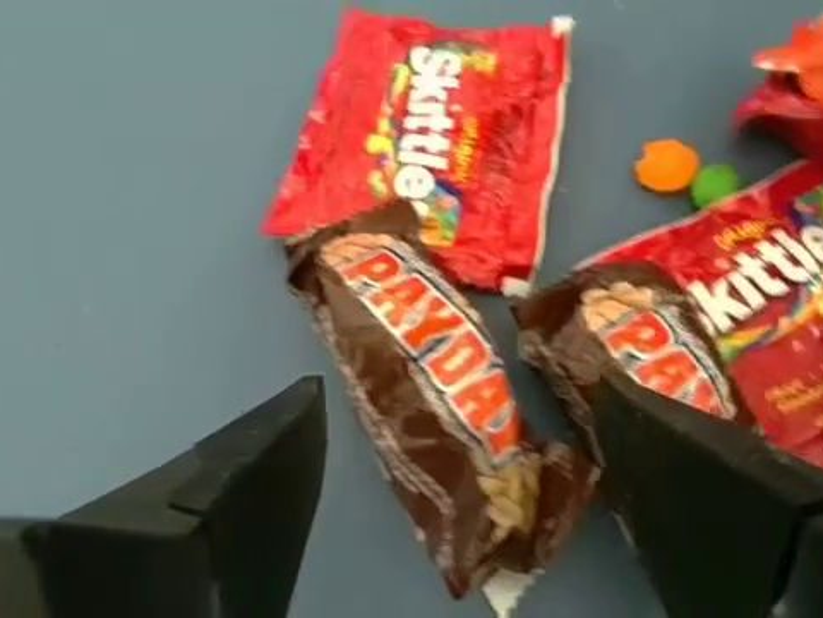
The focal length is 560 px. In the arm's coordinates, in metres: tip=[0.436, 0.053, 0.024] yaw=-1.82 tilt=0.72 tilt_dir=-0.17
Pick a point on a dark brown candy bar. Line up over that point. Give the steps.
Dark brown candy bar: at (441, 407)
Going straight down, the gripper lands at: (463, 411)
Gap right in the image ~ -0.005 m
Gap up in the image ~ 0.001 m
Image right, in the arm's axes = (cos(yaw), sin(yaw)) = (cos(-1.82), sin(-1.82)) = (-0.247, -0.969)
Image up, in the arm's axes = (-sin(yaw), cos(yaw)) = (0.969, -0.247)
Move = gap right * image right + gap up * image up = -0.005 * (-0.247, -0.969) + 0.001 * (0.969, -0.247) = (0.002, 0.005) m
Goal = tip + move = (0.436, 0.053) + (0.002, 0.005) = (0.438, 0.058) m
Distance to move = sqrt(0.002**2 + 0.005**2) = 0.005 m
Lined up to begin with (within 0.02 m)? 0.005 < 0.02, so yes
